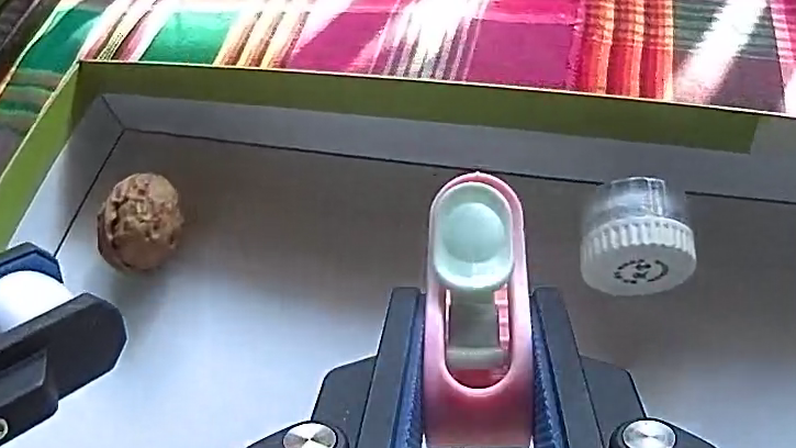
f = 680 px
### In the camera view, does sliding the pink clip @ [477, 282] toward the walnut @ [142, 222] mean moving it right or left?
left

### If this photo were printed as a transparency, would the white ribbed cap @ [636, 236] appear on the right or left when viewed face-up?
right

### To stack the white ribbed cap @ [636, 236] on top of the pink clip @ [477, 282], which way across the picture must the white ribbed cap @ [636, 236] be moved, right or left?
left

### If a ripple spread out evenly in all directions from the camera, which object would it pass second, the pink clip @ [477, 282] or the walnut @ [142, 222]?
the walnut

